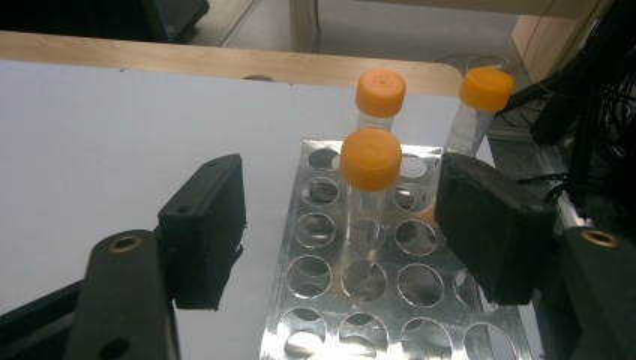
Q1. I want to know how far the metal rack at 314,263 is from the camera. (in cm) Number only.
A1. 14.5

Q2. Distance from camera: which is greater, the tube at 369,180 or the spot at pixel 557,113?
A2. spot at pixel 557,113

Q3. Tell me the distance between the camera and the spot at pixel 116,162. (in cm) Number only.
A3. 28.5

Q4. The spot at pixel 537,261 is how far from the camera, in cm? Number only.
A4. 7.1

